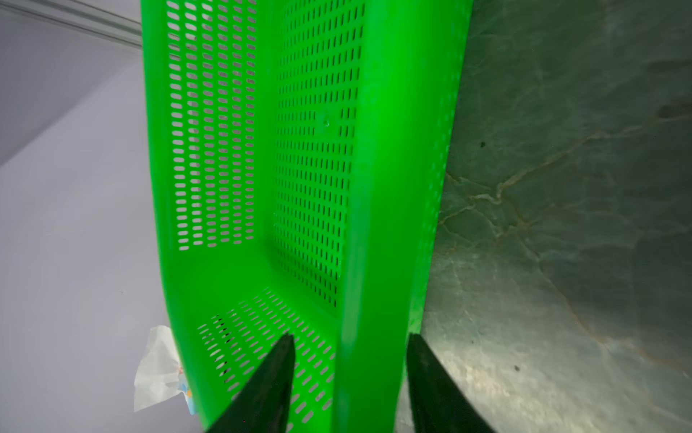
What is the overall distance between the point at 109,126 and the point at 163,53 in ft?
1.142

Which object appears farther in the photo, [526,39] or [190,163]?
[190,163]

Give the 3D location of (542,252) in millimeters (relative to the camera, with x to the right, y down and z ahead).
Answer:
(86, 15, 105)

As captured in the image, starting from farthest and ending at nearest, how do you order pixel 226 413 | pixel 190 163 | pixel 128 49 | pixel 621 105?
pixel 128 49 → pixel 190 163 → pixel 621 105 → pixel 226 413

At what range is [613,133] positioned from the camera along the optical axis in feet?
0.282

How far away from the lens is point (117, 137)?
0.439 meters

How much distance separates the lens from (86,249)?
42.3cm

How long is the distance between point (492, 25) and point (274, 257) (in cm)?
25.1

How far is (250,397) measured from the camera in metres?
0.068

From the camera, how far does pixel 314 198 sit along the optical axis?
21.0 cm

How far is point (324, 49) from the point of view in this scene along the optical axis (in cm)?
18.3

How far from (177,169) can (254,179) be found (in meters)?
0.068

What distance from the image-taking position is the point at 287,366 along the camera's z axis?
0.297ft

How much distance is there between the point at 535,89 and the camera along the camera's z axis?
0.100 meters

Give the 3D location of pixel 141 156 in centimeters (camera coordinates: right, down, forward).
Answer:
(-38.3, -10.6, 46.1)

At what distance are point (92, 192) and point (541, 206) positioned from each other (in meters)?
0.609

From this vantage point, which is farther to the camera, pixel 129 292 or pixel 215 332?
pixel 129 292

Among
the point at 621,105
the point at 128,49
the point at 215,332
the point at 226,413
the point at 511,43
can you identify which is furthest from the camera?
the point at 128,49

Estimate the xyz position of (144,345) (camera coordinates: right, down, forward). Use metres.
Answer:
(-0.384, 0.231, 0.480)

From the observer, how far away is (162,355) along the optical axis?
16.58 inches

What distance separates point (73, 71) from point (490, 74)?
0.611 metres

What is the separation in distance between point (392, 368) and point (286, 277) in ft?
0.657

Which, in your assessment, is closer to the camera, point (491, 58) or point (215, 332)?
point (491, 58)
